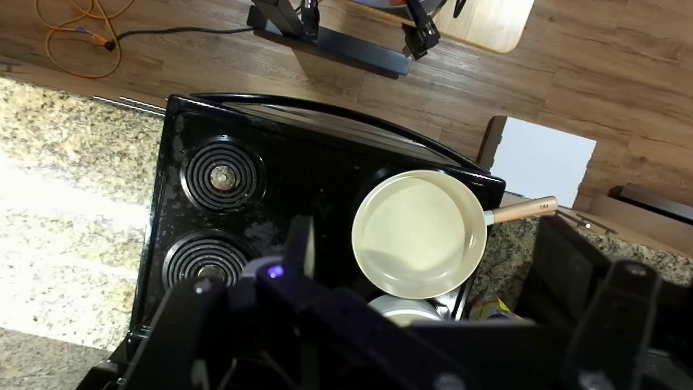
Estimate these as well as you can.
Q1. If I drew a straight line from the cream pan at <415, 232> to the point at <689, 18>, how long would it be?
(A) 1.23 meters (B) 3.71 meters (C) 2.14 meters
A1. (C) 2.14 meters

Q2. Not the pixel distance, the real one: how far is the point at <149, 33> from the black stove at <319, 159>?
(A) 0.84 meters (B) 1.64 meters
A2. (B) 1.64 meters

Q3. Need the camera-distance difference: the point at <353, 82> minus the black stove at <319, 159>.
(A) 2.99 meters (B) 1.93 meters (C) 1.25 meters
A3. (C) 1.25 meters

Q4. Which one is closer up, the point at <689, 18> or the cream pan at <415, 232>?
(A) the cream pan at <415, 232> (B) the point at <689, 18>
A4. (A) the cream pan at <415, 232>

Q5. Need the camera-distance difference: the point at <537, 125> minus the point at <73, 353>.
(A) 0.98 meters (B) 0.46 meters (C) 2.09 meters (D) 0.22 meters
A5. (A) 0.98 meters

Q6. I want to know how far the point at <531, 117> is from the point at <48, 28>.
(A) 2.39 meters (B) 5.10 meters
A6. (A) 2.39 meters

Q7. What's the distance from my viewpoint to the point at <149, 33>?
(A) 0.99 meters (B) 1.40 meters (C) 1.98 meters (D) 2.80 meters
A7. (C) 1.98 meters

